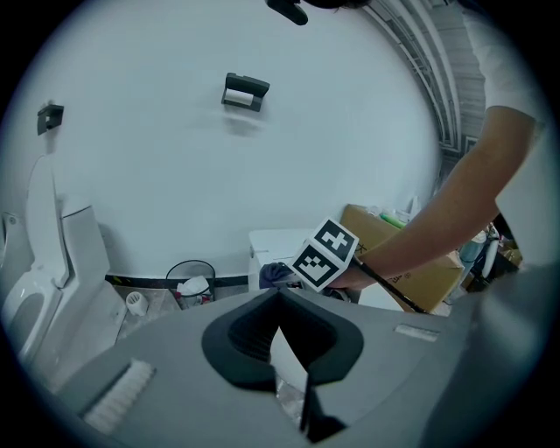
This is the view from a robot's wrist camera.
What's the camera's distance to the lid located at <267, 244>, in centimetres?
48.6 centimetres
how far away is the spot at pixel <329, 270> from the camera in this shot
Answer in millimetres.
162 millimetres
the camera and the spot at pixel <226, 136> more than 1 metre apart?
no
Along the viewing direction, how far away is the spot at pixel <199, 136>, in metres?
0.433 metres
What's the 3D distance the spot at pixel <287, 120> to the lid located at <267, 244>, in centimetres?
56.7 centimetres
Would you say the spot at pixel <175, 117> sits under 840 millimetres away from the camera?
yes
